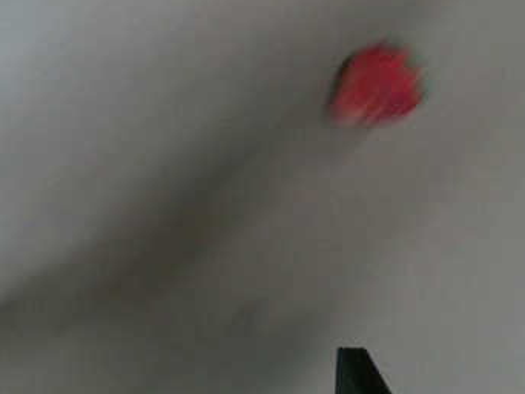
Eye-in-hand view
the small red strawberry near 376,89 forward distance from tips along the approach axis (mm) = 70
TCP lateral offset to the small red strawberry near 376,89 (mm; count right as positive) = 78
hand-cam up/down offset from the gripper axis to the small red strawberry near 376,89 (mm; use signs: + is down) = -74
